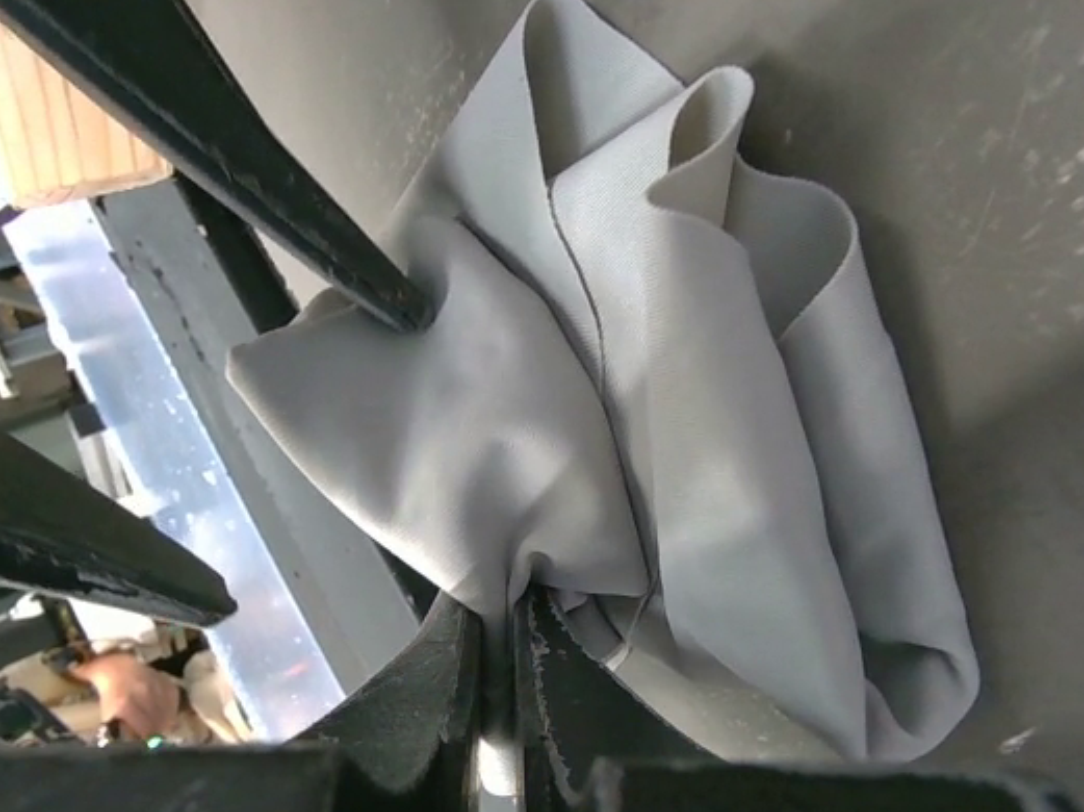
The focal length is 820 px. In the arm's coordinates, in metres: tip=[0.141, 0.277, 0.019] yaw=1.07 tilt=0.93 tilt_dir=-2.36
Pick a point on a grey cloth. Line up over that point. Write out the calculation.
Grey cloth: pixel (577, 190)
Going straight down, the gripper lands at: (550, 565)
Gap right in the image ≈ 0.012 m
Gap up in the image ≈ 0.075 m
Image right, in the arm's axes = (cos(yaw), sin(yaw)) = (cos(1.07), sin(1.07)) = (0.480, 0.877)
Image up, in the arm's axes = (-sin(yaw), cos(yaw)) = (-0.877, 0.480)
Move = gap right × image right + gap up × image up = 0.012 × (0.480, 0.877) + 0.075 × (-0.877, 0.480) = (-0.060, 0.047) m
Target = tip + move = (0.141, 0.277) + (-0.060, 0.047) = (0.081, 0.324) m
Distance to move = √((-0.060)² + 0.047²) = 0.076 m
Lined up before moving (within 0.02 m)? 0.076 ≥ 0.02, so no
